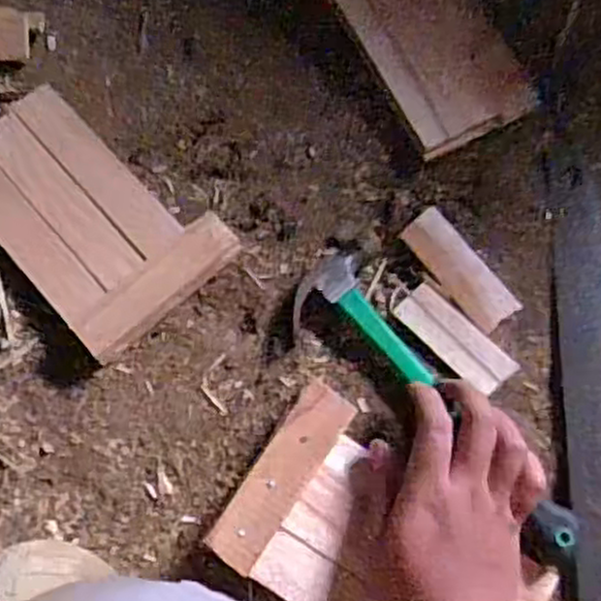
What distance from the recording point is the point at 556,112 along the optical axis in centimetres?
60.8

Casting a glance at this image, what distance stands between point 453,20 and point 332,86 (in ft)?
0.365

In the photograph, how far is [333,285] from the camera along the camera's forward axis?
1.854ft

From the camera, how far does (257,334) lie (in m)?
0.563

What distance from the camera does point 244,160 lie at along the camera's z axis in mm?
600

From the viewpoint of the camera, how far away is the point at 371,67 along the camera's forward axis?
2.014 ft

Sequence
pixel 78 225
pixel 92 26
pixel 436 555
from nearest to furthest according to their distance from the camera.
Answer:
pixel 436 555
pixel 78 225
pixel 92 26

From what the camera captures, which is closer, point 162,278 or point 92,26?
point 162,278

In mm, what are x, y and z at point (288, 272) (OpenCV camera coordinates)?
(-10, -21, 574)

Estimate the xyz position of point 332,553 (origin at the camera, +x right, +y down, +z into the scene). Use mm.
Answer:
(22, 172, 509)

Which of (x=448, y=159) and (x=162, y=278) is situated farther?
(x=448, y=159)

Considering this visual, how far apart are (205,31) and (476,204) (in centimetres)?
27.1

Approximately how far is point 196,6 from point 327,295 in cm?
28.3

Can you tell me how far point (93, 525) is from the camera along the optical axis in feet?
1.697

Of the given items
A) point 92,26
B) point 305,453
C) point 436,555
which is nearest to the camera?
point 436,555

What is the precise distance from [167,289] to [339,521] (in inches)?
8.05

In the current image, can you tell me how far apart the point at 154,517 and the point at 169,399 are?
0.272 feet

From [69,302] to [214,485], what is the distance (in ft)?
0.555

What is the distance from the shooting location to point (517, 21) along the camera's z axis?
621 mm

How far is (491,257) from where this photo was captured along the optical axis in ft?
1.938

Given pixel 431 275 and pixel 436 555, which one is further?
pixel 431 275

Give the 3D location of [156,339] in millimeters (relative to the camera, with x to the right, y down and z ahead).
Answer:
(-109, 30, 555)

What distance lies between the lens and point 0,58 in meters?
0.607
